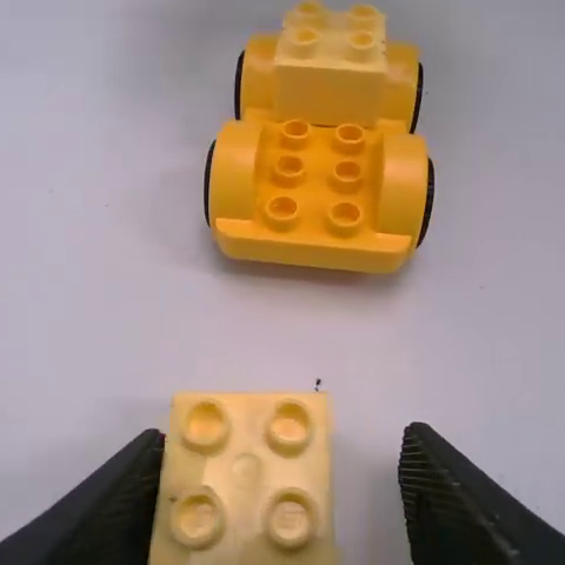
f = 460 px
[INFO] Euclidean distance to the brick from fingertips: 1.3 cm
